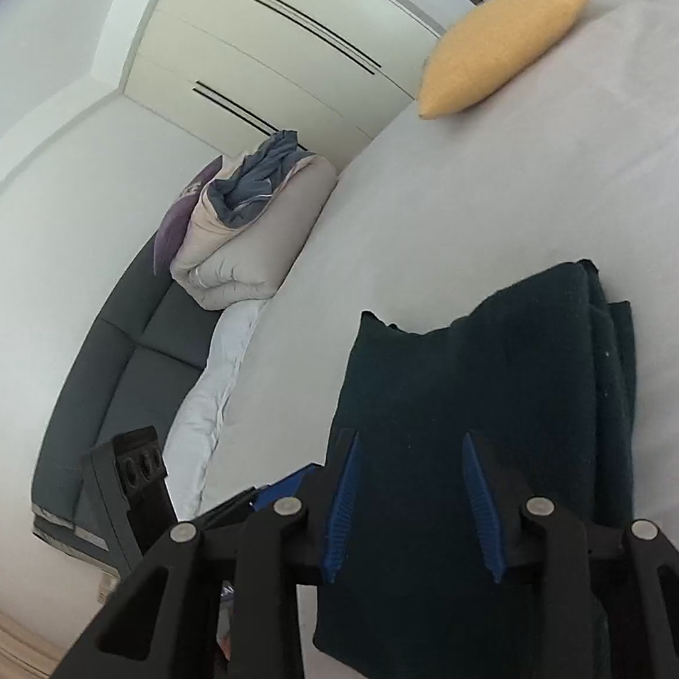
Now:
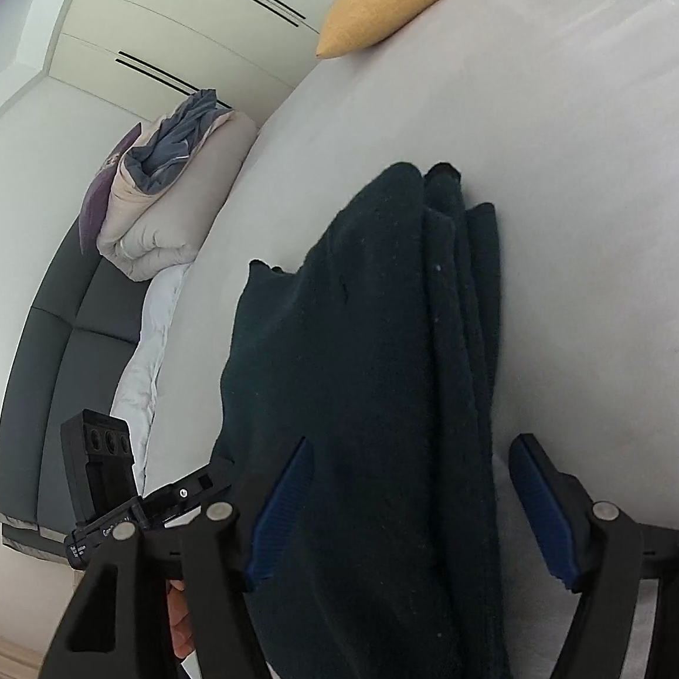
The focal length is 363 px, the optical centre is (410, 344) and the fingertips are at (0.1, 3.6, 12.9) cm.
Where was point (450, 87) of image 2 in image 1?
[565, 172]
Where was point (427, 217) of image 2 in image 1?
[592, 312]
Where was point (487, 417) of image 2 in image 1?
[632, 475]
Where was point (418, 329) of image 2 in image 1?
[590, 401]
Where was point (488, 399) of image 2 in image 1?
[631, 460]
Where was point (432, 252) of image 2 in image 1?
[600, 341]
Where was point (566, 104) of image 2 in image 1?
out of view
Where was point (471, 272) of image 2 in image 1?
[614, 361]
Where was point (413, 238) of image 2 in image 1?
[586, 328]
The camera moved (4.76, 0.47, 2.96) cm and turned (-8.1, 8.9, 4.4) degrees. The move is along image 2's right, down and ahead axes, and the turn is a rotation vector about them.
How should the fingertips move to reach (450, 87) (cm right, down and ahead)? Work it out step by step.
Match in image 1: (565, 172)
Lens distortion: too large to triangulate
Depth ≈ 22.5 cm
Right of the camera ≈ 3.0 cm
Down from the camera ≈ -19.7 cm
Offset = (right, down, depth) − fingertips = (3.0, -19.7, 22.5) − (0.1, 3.6, 12.9) = (2.9, -23.3, 9.6) cm
Is that point where the fingertips would close? no
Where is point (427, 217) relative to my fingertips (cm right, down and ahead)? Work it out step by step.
Match in image 1: (592, 312)
Lens distortion: too large to triangulate
Depth ≈ 13.6 cm
Right of the camera ≈ 0.7 cm
Down from the camera ≈ -5.0 cm
Offset = (right, down, depth) − fingertips = (0.7, -5.0, 13.6) − (0.1, 3.6, 12.9) = (0.6, -8.6, 0.7) cm
Is that point where the fingertips would close? no
